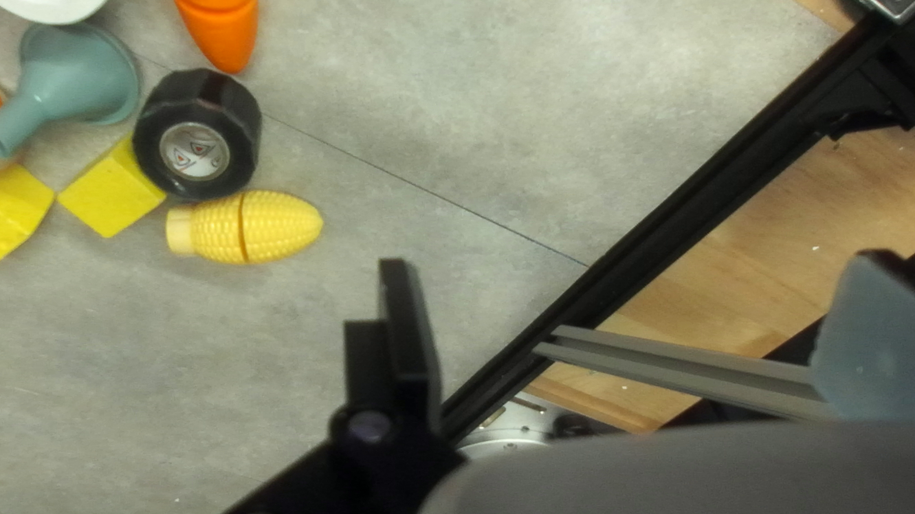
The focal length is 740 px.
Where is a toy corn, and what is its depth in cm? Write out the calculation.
Location: (245, 228)
Endpoints: (165, 236), (322, 220)
Apparent size = √((322 - 165)² + (236 - 220)²) = 158 px
Real size ≈ 8.0 cm
Distance from the camera = focal length × real size / apparent size = 740 × 8.0 / 158 = 37.5 cm
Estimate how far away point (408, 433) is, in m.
0.104
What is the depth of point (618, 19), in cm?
31.8
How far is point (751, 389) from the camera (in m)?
0.302
